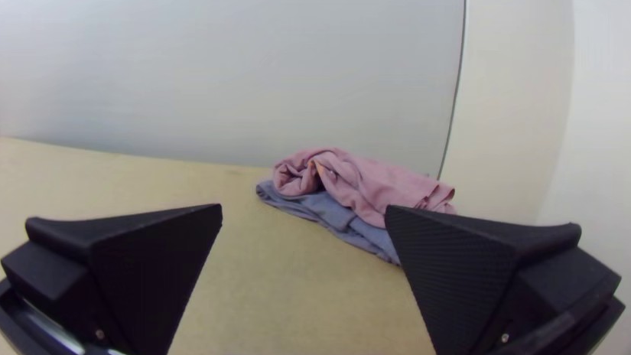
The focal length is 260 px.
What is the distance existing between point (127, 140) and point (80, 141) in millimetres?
161

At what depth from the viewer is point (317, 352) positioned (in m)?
0.19

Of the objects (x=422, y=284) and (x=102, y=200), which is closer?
(x=422, y=284)

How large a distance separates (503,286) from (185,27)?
63.4 cm

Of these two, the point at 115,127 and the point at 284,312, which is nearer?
the point at 284,312

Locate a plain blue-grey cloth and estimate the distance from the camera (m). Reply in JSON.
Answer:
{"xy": [343, 222], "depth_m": 0.345}

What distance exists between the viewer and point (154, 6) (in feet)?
1.37

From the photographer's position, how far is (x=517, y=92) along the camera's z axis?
0.51 meters

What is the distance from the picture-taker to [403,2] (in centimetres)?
53.8

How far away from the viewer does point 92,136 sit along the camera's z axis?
48.4cm

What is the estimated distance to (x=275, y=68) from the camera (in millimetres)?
543

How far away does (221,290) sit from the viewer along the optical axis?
0.776ft

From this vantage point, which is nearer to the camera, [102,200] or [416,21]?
[102,200]

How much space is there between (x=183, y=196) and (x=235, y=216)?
10.1cm

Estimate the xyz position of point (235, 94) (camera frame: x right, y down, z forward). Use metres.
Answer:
(-0.177, -0.182, 0.545)

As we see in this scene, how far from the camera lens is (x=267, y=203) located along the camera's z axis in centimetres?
41.8

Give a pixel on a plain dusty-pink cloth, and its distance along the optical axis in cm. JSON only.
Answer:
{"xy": [366, 180], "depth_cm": 33.1}

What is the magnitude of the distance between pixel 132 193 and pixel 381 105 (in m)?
0.58

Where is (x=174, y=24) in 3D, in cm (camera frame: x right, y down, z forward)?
(-31.6, -33.0, 44.8)
